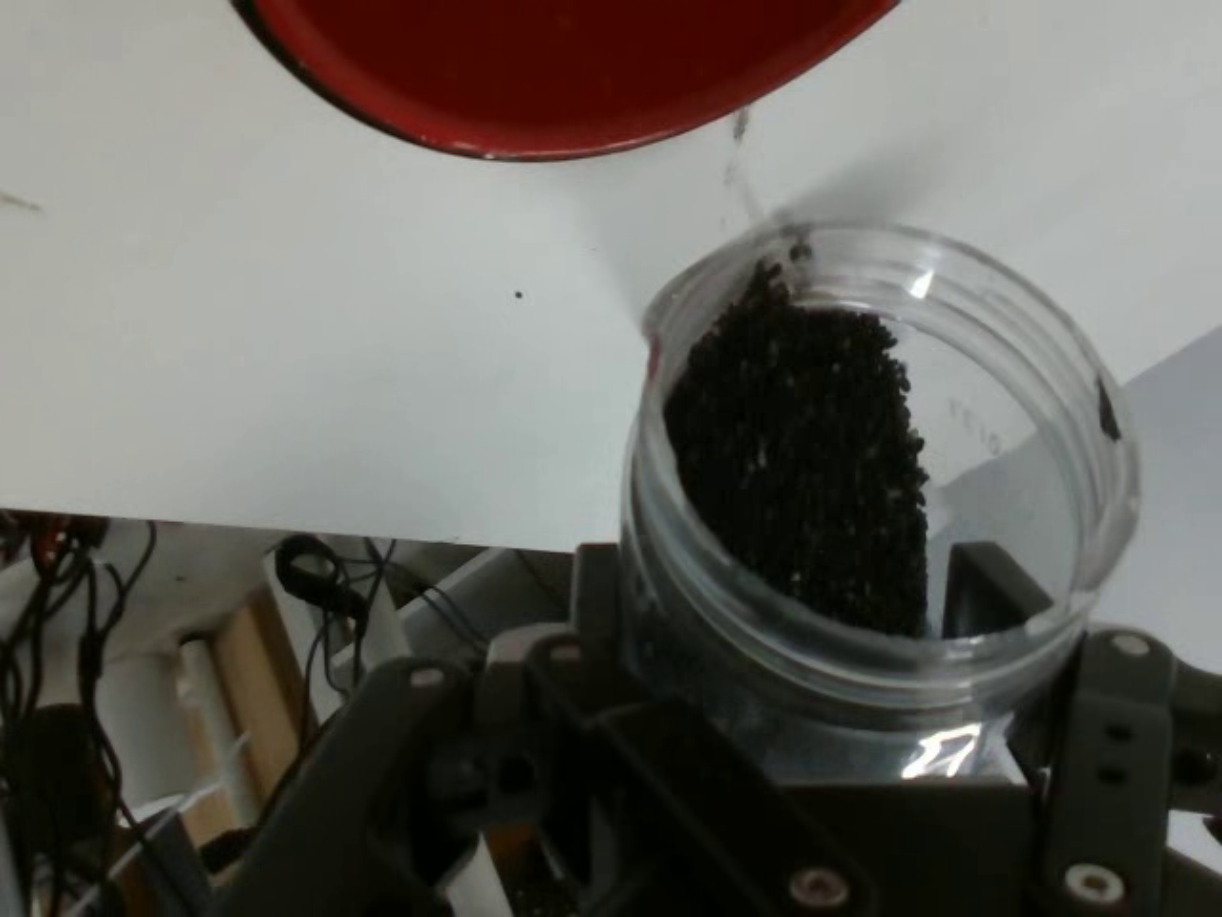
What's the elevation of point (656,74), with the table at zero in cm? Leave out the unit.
5.4
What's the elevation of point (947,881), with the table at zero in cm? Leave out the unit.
20.9
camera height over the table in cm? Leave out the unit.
20.5
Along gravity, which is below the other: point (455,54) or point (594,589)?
point (455,54)
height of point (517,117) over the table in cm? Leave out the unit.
5.9
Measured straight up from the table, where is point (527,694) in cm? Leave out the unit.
17.1
